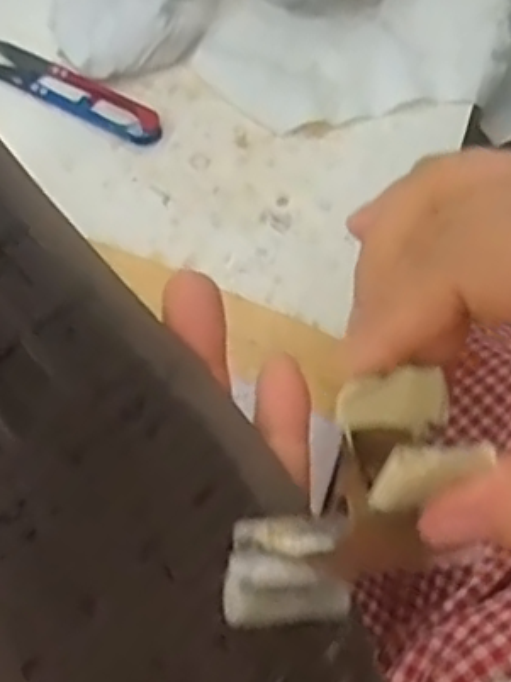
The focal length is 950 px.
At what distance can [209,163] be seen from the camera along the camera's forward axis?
44.1cm

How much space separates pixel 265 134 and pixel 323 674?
0.906ft

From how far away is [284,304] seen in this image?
41.6cm

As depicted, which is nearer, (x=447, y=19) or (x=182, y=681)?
(x=182, y=681)

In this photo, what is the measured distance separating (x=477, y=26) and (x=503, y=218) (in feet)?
1.004

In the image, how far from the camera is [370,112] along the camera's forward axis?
45.1 centimetres

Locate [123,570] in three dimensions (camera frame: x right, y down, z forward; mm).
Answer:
(-29, 51, 222)

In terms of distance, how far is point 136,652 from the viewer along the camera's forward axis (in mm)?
220

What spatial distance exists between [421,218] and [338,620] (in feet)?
0.324

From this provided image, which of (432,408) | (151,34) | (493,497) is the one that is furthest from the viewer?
(151,34)

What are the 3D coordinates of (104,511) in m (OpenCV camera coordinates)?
(-0.034, 0.038, 0.224)

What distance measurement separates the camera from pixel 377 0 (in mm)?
473

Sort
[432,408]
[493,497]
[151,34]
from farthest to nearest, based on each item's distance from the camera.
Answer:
1. [151,34]
2. [432,408]
3. [493,497]

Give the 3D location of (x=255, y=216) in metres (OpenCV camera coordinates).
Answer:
(0.000, -0.057, 0.431)

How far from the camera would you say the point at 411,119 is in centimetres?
45.2

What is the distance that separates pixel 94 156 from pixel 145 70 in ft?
0.173

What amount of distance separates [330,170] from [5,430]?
26.1cm

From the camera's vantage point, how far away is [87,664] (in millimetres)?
215

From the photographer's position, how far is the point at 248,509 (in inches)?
9.36

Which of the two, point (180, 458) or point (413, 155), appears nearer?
point (180, 458)

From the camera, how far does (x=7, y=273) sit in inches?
9.06

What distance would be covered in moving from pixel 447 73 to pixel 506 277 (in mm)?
293
